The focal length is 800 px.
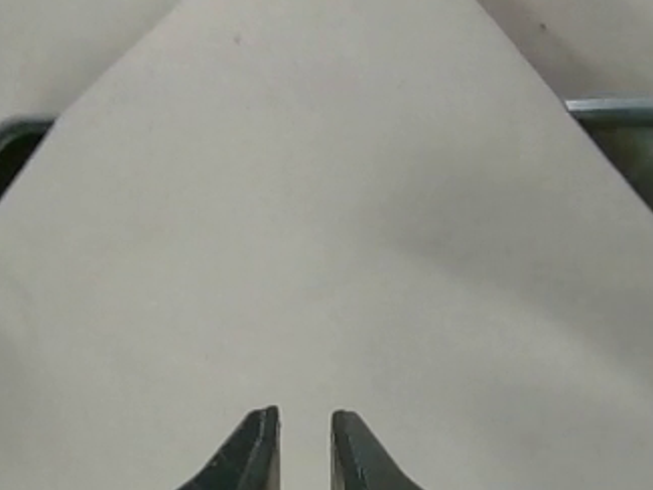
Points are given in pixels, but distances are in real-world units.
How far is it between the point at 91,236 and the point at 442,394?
11.7 centimetres

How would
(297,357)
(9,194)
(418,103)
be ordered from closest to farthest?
(418,103)
(297,357)
(9,194)

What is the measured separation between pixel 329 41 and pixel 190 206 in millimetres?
61

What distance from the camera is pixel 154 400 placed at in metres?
0.250

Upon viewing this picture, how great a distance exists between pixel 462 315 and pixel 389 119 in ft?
0.177

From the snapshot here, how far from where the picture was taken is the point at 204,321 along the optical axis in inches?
9.49

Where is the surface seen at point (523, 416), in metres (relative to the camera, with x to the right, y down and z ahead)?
(0.052, 0.045, 0.206)

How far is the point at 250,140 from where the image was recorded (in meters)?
0.224

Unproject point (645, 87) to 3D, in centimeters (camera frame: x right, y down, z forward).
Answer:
(8.4, -4.1, 21.4)

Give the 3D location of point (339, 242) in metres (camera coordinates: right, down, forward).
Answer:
(0.003, 0.000, 0.219)

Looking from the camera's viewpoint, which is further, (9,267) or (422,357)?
(9,267)

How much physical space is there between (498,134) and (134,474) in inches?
6.39

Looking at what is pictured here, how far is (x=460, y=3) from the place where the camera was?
0.204 m

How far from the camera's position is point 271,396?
0.236 m

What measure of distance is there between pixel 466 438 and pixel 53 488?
15.6 cm

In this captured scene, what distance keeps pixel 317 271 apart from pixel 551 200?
68 millimetres

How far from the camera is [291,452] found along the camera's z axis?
0.236 meters

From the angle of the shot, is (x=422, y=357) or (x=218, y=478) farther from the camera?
(x=422, y=357)

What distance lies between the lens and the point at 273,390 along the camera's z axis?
235 millimetres

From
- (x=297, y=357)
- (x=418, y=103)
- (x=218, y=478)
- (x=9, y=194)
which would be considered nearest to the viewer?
(x=218, y=478)

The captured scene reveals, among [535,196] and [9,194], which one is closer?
[535,196]

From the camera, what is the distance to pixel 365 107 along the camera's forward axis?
0.697 feet

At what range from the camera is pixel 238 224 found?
0.755ft
